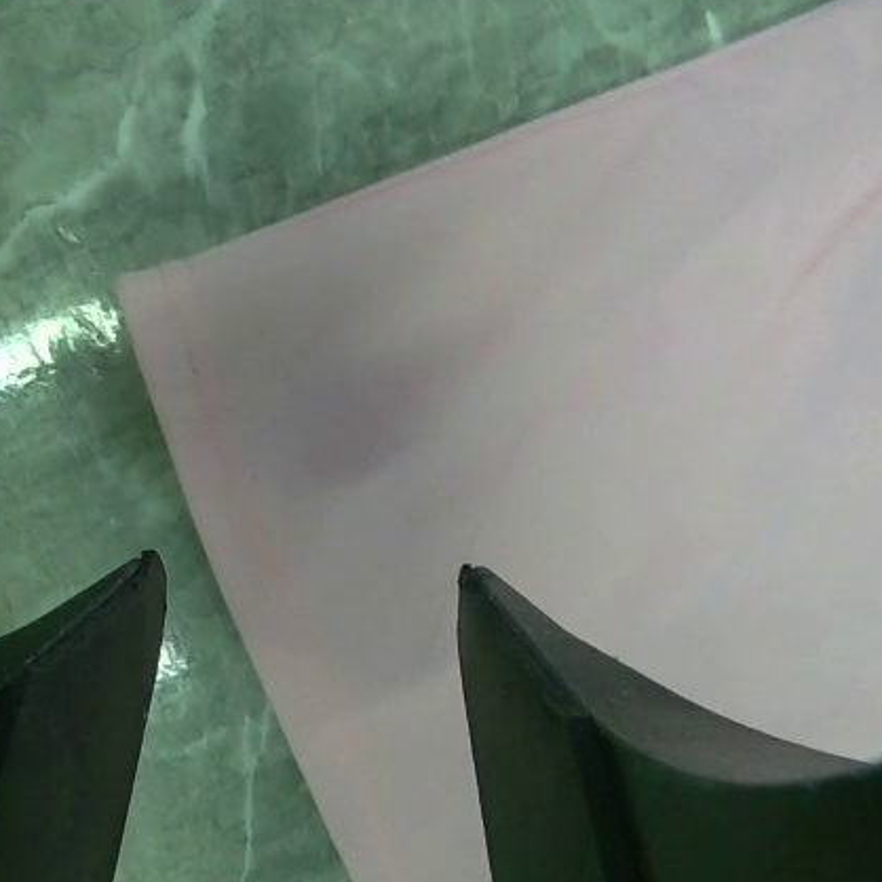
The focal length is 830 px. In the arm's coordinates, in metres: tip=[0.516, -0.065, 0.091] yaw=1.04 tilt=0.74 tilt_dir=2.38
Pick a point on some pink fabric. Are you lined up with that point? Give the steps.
Pink fabric: pixel (665, 357)
Spot straight below the gripper: (264, 504)
Offset right in the picture: about 0.114 m
Offset up in the picture: about 0.040 m
Picture right, in the arm's axes = (cos(yaw), sin(yaw)) = (cos(1.04), sin(1.04)) = (0.506, 0.862)
Picture up, in the arm's axes = (-sin(yaw), cos(yaw)) = (-0.862, 0.506)
Move = offset right * picture right + offset up * picture up = 0.114 * (0.506, 0.862) + 0.040 * (-0.862, 0.506) = (0.023, 0.119) m
Goal = tip + move = (0.516, -0.065) + (0.023, 0.119) = (0.539, 0.054) m
Distance to move = sqrt(0.023^2 + 0.119^2) = 0.121 m
Lined up (within 0.02 m)? 0.121 >= 0.02, so no
